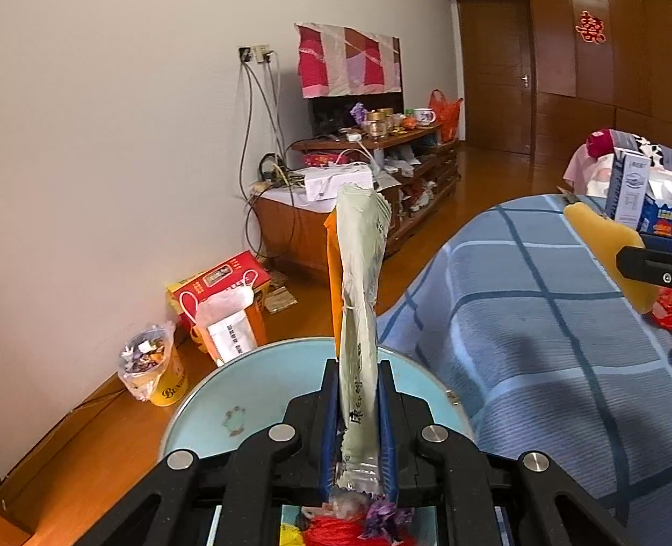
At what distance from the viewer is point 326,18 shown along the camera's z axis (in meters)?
1.475

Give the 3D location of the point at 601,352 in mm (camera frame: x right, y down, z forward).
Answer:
(219, 63, 204)

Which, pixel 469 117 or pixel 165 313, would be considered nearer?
pixel 165 313

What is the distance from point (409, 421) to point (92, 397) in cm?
132.5

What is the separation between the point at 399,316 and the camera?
1.708ft

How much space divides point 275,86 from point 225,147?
15.96 inches

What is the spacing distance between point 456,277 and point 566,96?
11.153 ft

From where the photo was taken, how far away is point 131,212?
99.8cm

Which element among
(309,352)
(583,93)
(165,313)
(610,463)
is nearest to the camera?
(610,463)

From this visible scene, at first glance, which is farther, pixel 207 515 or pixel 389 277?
pixel 389 277

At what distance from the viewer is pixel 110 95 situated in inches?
31.47

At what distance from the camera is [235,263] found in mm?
1196

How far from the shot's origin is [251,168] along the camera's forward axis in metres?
1.392

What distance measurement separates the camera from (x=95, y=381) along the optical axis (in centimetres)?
94.7

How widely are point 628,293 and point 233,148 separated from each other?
4.607ft

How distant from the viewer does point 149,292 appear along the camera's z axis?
111.5 cm

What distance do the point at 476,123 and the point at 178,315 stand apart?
12.735 ft

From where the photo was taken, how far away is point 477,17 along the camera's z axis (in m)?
2.793

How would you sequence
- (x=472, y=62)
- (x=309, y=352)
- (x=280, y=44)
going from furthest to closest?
(x=472, y=62), (x=280, y=44), (x=309, y=352)

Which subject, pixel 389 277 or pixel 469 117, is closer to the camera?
pixel 389 277

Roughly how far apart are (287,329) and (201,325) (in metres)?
0.388

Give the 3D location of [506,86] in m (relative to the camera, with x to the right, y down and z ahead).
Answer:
(1.933, -2.217, 3.040)

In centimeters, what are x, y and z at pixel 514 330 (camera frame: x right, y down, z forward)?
(14.8, 4.7, 24.4)
